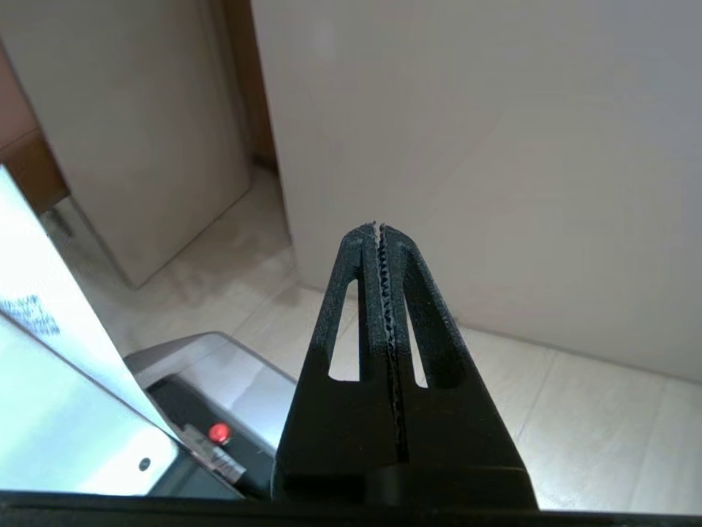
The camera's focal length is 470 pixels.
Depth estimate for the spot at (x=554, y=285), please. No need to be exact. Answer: The camera is 79 centimeters from the spot at (x=554, y=285).
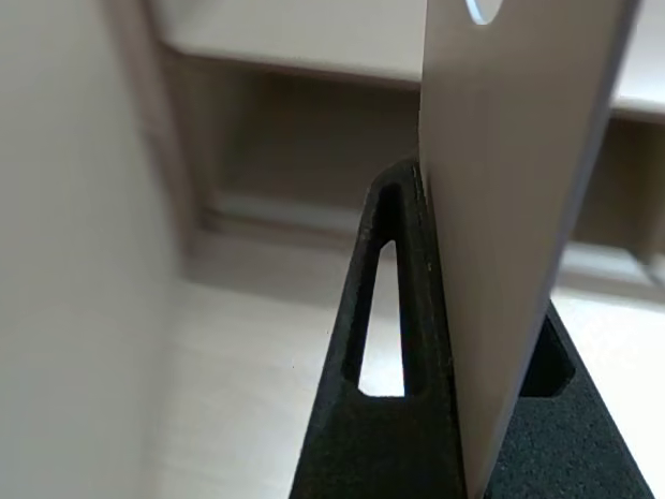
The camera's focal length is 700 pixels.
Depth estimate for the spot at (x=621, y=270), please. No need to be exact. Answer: The camera is 109 centimeters from the spot at (x=621, y=270).
